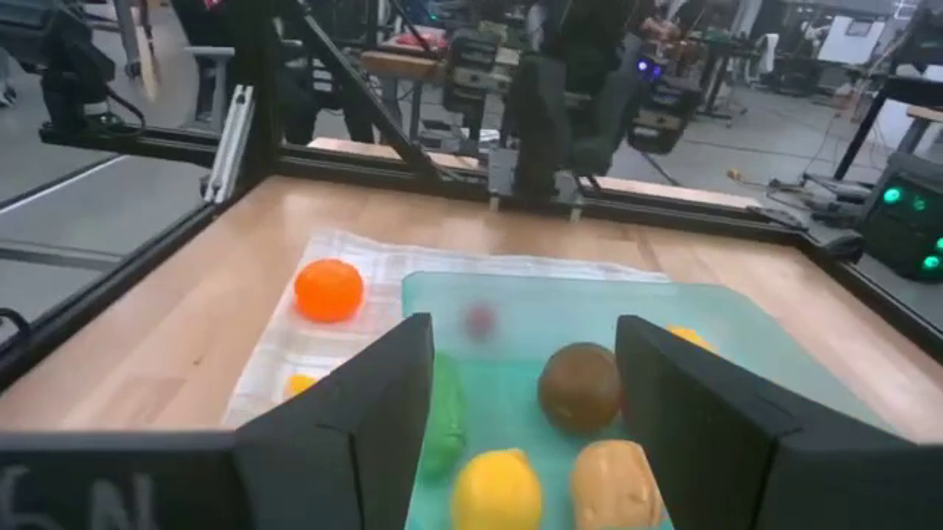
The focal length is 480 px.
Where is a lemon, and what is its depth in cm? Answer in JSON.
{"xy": [495, 495], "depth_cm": 21.4}
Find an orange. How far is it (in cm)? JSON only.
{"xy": [329, 281], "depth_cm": 36.0}
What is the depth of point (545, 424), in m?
0.309
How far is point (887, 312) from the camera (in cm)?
49.6
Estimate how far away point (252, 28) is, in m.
0.542
